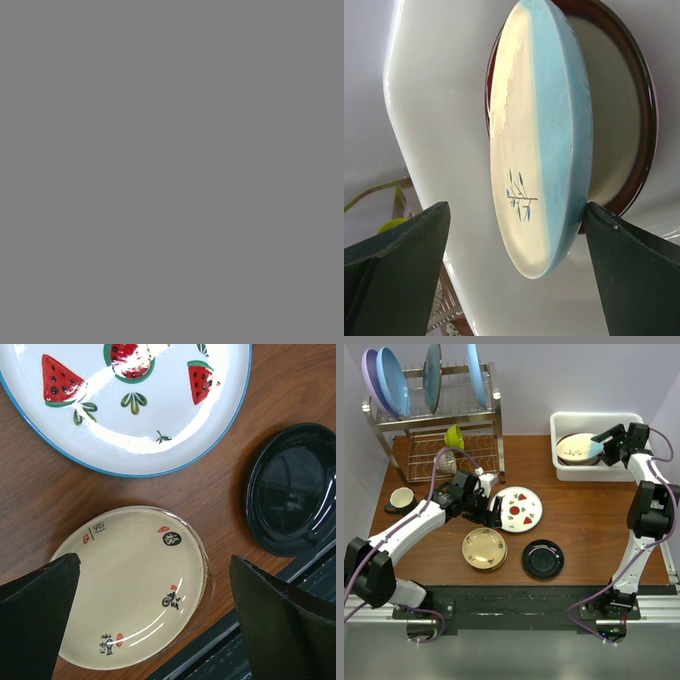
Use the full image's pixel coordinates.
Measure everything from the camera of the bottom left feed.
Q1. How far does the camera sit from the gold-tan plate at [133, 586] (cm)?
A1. ~25.8 centimetres

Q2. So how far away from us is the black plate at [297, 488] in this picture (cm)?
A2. ~31.5 centimetres

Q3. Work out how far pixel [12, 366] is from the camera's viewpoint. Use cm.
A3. ~18.9 centimetres

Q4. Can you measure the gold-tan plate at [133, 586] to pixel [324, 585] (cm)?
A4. ~27.5 centimetres

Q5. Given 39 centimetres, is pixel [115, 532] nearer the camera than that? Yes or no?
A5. yes

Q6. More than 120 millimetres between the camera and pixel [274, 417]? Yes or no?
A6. yes

